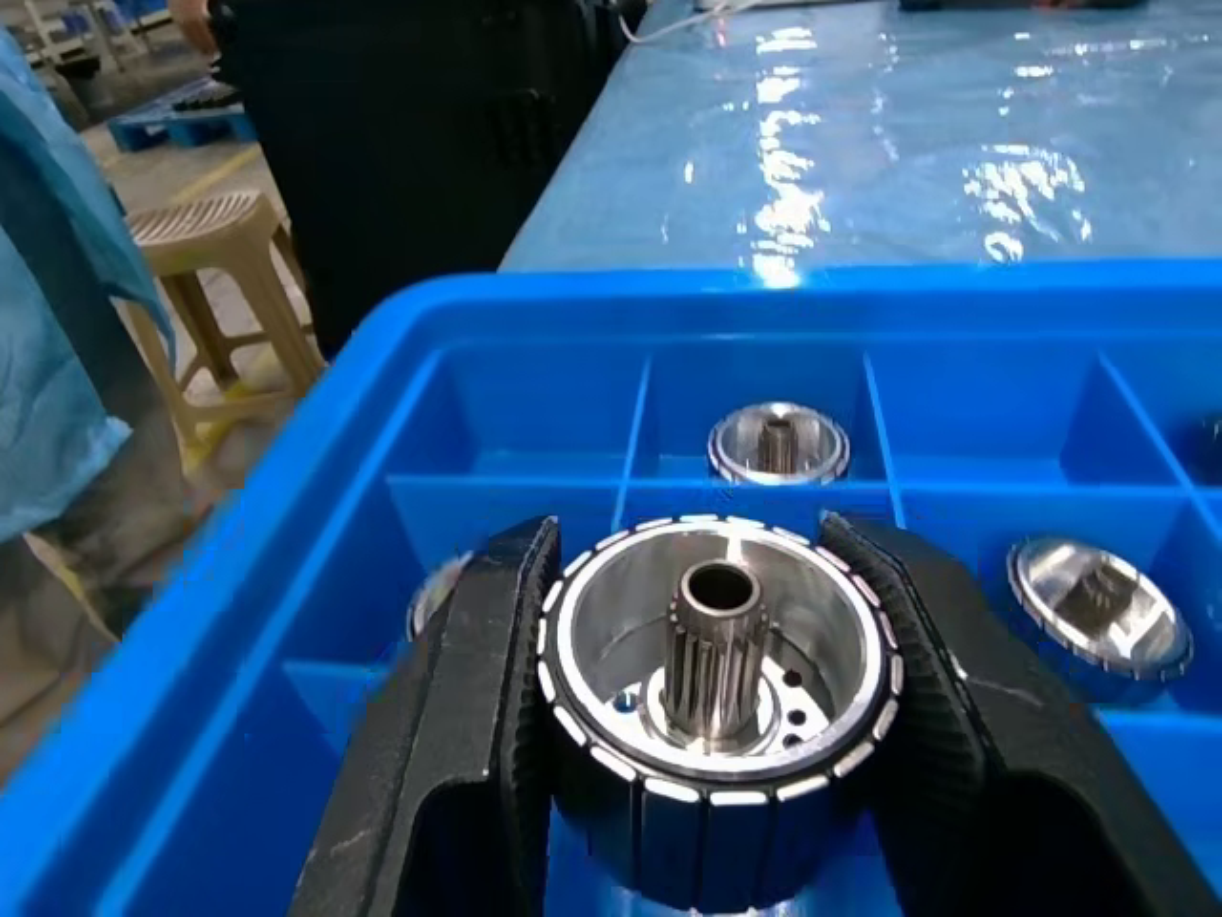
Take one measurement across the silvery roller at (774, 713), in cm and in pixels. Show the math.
Real size: about 3.2 cm
Opposite edges: (552, 713), (896, 713)
Size in pixels = 896 - 552 = 344 px
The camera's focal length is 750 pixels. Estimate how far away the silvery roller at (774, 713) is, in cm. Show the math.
Depth = focal length * real size / size in pixels = 750 * 3.2 / 344 = 7.0 cm
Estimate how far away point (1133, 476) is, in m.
0.164
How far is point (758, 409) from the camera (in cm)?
18.7
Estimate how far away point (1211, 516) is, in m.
0.142
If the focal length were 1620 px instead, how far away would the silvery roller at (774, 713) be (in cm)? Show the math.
Depth = focal length * real size / size in pixels = 1620 * 3.2 / 344 = 15.1 cm
